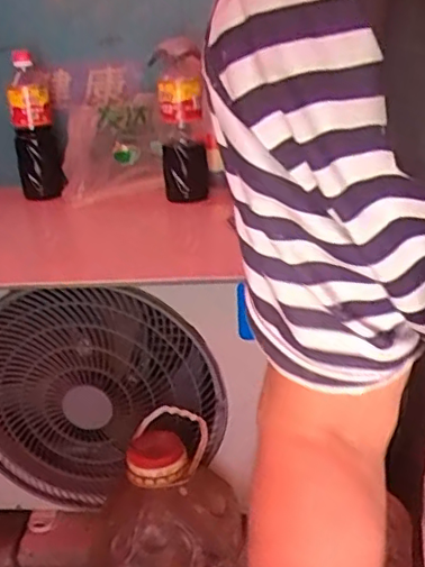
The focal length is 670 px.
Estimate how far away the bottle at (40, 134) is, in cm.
114.1
